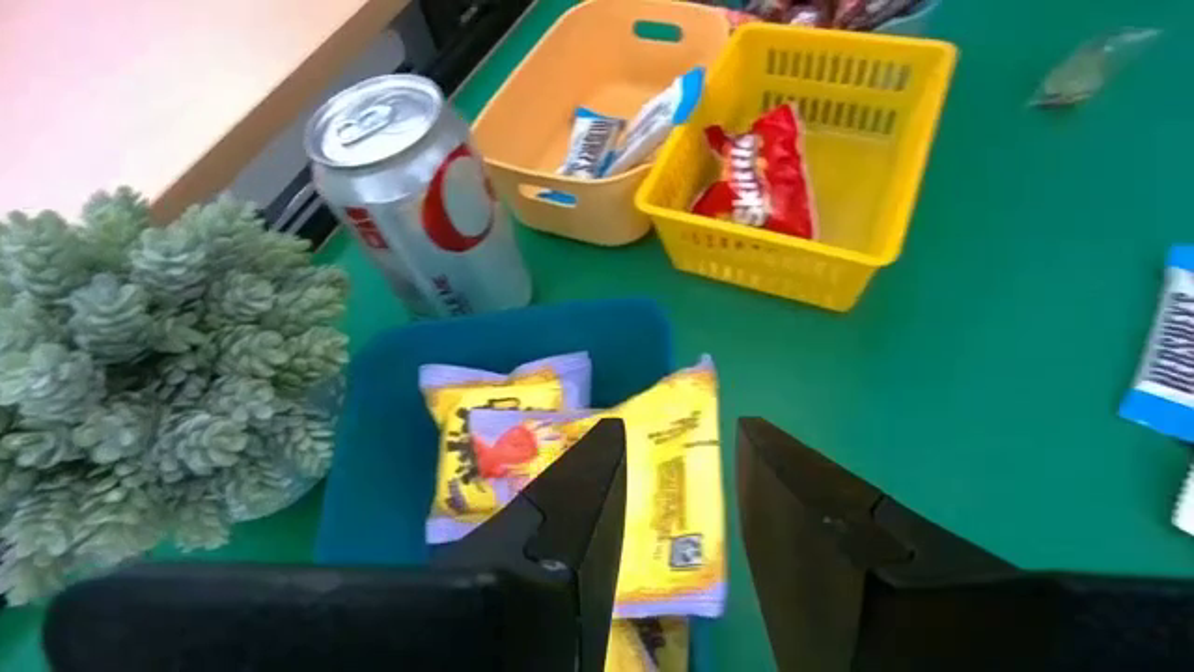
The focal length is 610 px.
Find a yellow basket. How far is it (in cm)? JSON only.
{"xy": [864, 83], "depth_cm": 32.7}
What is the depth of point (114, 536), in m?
0.183
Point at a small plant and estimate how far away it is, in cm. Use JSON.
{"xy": [172, 344], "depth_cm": 20.6}
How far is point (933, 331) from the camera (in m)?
0.280
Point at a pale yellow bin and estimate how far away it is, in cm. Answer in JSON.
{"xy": [599, 68], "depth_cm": 39.6}
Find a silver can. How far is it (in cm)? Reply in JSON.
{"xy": [400, 178], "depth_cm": 22.2}
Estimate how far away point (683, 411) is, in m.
0.196
